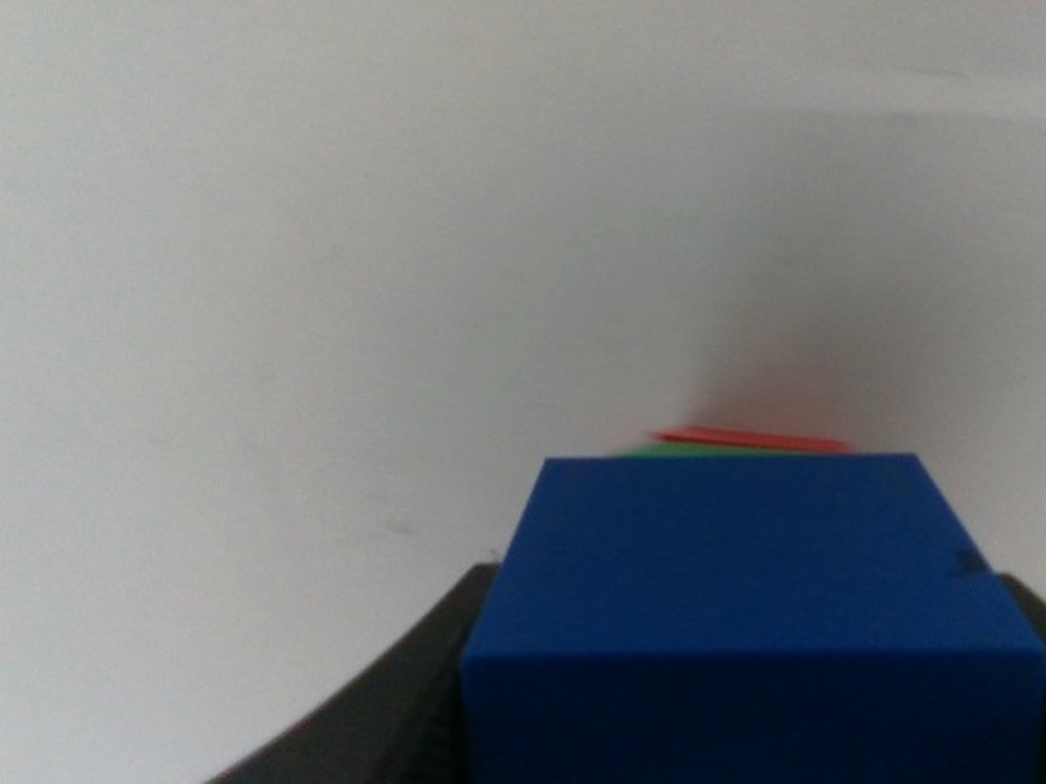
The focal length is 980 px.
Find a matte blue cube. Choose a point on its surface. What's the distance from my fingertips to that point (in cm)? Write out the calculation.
Where the fingertips would meet: pixel (726, 662), depth ≈ 11.9 cm
Matte blue cube: pixel (755, 628), depth ≈ 11.6 cm
Ahead = object depth - fingertip depth = 11.6 - 11.9 = -0.3 cm
Right of the fingertips ≈ 0.3 cm
Down from the fingertips ≈ -0.5 cm
Straight-line distance = √(ahead² + right² + down²) = √((-0.3)² + 0.3² + (-0.5)²) = 0.7 cm
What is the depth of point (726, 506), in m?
0.15
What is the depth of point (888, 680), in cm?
11.3
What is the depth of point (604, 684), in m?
0.11
